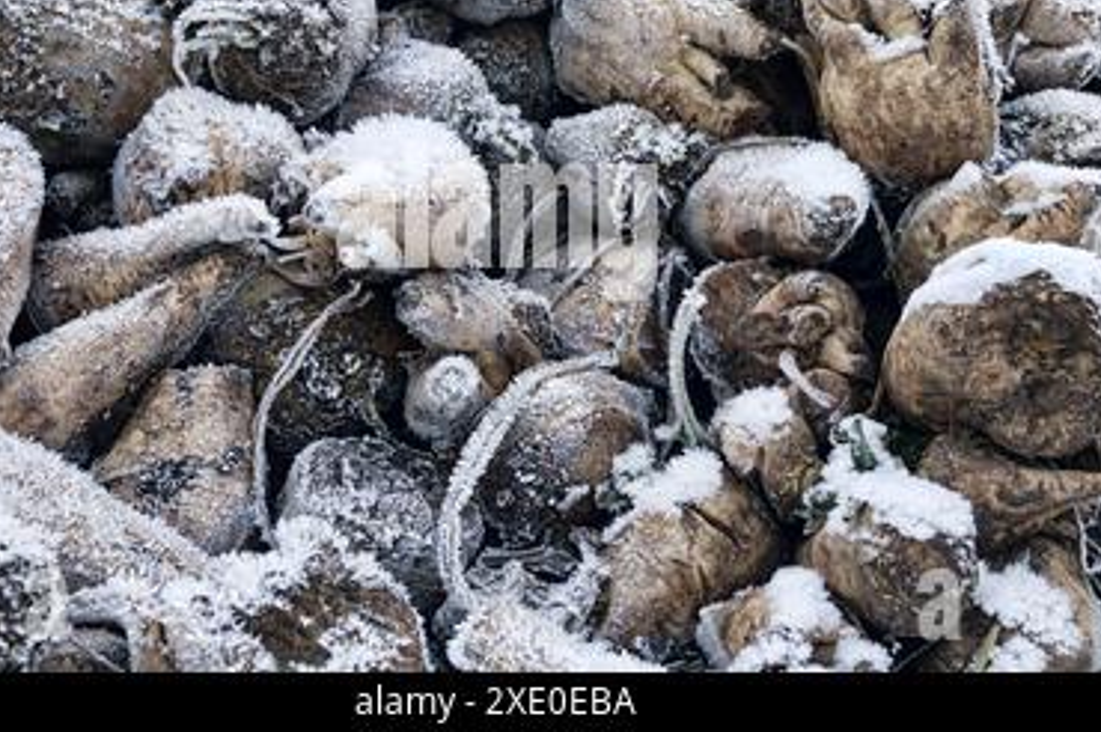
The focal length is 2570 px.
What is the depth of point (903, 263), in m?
1.47
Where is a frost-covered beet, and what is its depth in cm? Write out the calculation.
Position in the image: (269, 614)
Edges: (72, 617), (415, 611)
Size in the image = sqrt((415 - 72)^2 + (617 - 611)^2) = 343 px
Actual size: about 17.0 cm
Distance = focal length * actual size / size in the image = 2570 * 17.0 / 343 = 127.4 cm
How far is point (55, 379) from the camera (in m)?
1.41
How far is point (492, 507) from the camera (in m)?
1.43
